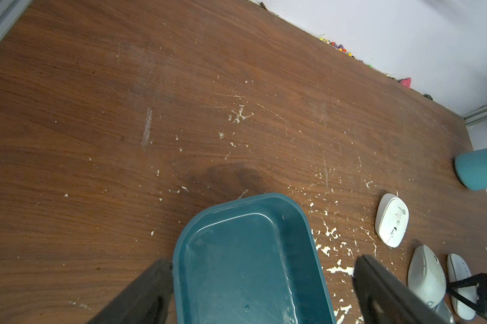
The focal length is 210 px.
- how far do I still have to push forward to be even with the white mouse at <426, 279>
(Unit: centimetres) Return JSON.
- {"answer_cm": 17.0}
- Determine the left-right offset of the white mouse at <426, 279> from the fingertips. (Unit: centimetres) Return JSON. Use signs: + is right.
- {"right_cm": 29.6}
